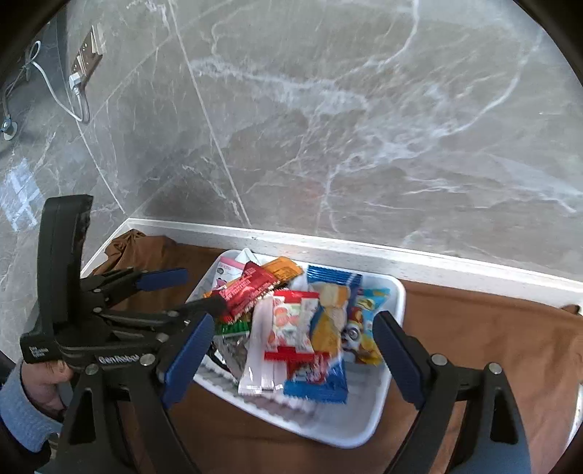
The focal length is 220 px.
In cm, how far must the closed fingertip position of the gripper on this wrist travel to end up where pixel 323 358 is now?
7.2

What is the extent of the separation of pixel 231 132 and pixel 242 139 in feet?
0.05

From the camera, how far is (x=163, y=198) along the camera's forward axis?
1.181 feet

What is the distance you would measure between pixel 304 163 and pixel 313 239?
0.10 metres

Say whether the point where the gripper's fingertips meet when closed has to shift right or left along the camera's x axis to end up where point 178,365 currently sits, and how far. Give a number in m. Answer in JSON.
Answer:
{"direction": "left", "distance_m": 0.043}

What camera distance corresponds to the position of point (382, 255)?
243mm

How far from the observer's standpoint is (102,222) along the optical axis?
436mm

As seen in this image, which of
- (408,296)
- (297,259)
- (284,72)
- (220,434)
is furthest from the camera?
(297,259)

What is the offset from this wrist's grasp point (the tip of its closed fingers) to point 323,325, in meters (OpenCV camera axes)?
(0.025, 0.027, 0.055)

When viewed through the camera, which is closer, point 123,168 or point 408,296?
point 408,296

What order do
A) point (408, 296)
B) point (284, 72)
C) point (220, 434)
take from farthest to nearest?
1. point (408, 296)
2. point (220, 434)
3. point (284, 72)

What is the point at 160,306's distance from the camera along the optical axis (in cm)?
32.4

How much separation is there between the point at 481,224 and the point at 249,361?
266mm

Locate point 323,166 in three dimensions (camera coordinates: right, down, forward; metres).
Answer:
(0.030, -0.083, 0.205)

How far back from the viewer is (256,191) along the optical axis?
26.5cm

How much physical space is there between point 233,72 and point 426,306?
0.33 meters

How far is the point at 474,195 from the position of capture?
15.2 centimetres

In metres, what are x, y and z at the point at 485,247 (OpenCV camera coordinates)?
(0.213, -0.006, 0.180)

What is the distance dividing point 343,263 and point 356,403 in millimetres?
165

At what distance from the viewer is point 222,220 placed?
1.100ft

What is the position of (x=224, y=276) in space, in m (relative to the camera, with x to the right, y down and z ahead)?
(-0.087, 0.031, 0.275)

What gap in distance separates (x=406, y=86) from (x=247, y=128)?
6.16 inches

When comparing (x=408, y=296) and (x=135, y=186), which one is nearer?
(x=408, y=296)

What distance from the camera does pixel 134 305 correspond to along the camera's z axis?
13.03 inches

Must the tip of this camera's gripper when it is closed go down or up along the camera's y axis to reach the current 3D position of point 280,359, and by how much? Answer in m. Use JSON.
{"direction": "down", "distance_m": 0.057}

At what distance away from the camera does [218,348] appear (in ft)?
0.71
